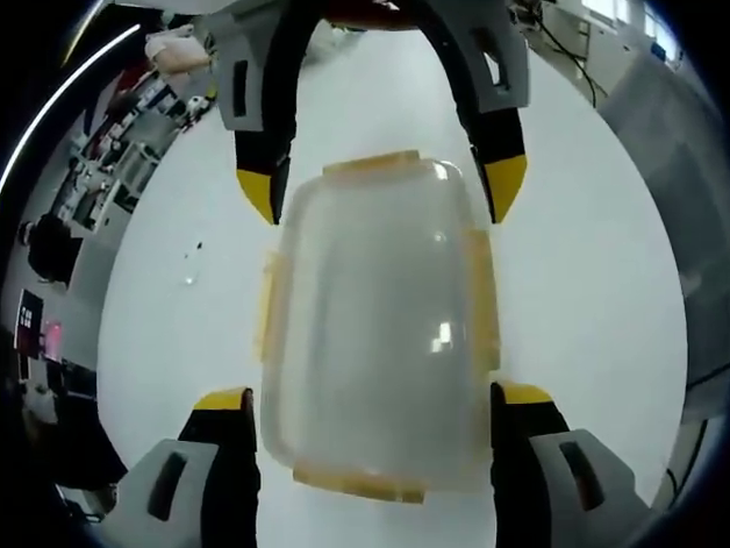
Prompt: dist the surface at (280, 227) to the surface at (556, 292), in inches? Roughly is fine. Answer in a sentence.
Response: From the surface at (280, 227) to the surface at (556, 292) it is 10 inches.

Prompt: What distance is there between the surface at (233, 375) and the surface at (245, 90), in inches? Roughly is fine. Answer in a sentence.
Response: The segment joining the surface at (233, 375) and the surface at (245, 90) has a length of 9 inches.

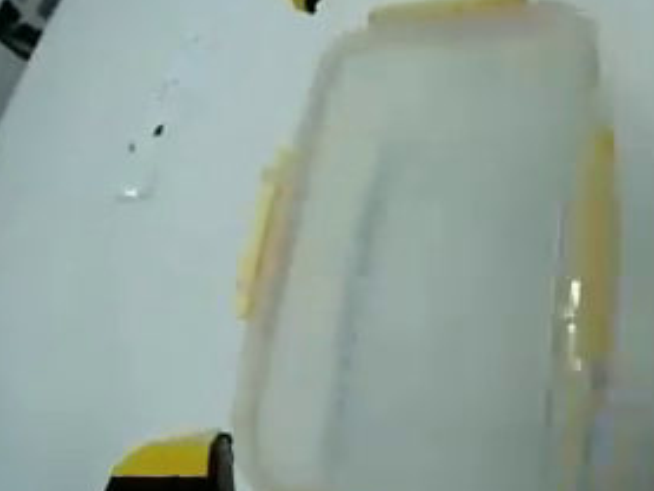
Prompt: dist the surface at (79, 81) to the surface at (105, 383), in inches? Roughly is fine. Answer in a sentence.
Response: From the surface at (79, 81) to the surface at (105, 383) it is 15 inches.

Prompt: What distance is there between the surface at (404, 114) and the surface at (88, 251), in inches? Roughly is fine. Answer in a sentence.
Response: The segment joining the surface at (404, 114) and the surface at (88, 251) has a length of 11 inches.

